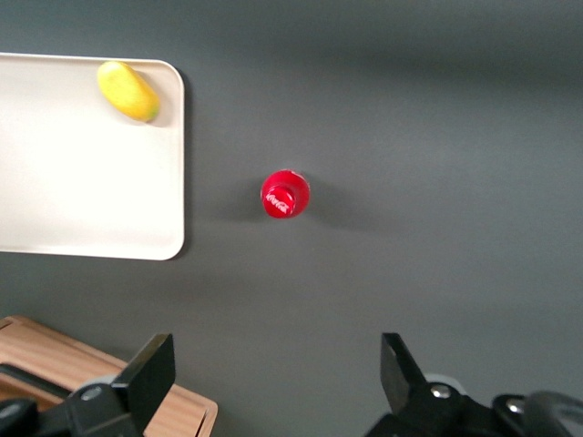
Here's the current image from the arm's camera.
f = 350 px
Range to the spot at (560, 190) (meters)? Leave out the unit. 0.480
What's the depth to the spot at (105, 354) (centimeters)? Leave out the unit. 53.0
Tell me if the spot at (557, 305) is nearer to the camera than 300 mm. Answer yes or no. No
